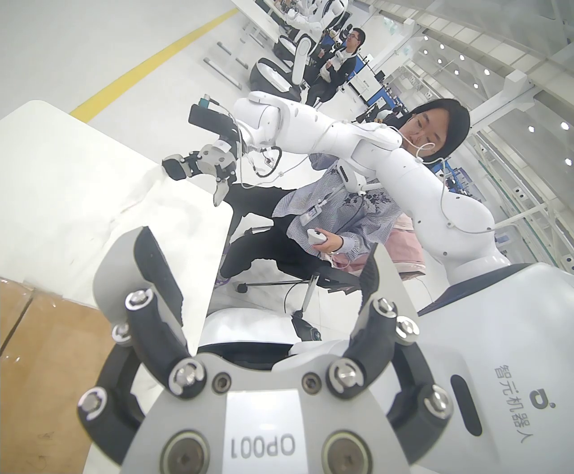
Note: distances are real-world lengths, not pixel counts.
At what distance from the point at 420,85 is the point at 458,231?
24.076 feet

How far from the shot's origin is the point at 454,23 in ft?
14.58

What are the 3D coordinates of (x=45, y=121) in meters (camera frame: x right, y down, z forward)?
(-0.551, -0.271, 0.471)

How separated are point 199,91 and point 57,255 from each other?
2.21m

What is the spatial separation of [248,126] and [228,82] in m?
2.60

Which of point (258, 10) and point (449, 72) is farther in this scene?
point (449, 72)

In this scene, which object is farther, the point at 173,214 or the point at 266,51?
the point at 266,51

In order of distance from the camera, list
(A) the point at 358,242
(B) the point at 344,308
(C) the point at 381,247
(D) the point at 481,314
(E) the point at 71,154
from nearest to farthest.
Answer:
(C) the point at 381,247, (D) the point at 481,314, (E) the point at 71,154, (A) the point at 358,242, (B) the point at 344,308

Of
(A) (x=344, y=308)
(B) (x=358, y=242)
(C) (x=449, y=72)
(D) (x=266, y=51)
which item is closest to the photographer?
(B) (x=358, y=242)

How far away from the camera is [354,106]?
5.29 metres

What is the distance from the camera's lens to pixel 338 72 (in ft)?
9.50

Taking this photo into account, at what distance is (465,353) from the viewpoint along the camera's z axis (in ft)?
0.83

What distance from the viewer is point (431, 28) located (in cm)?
492.3

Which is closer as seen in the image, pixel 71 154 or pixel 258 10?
pixel 71 154

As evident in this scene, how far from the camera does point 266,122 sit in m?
0.45

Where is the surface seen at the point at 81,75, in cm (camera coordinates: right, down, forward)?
(-128.3, -105.8, 130.6)

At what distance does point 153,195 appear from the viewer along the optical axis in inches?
22.71

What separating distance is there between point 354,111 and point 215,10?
356.4 centimetres

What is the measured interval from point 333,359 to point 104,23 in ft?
9.28

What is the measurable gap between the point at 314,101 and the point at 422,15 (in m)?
5.31

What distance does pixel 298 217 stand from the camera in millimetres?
950

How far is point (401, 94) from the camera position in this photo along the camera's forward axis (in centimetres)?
566.8

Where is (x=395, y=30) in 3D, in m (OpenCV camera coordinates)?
(3.323, -5.483, 5.346)
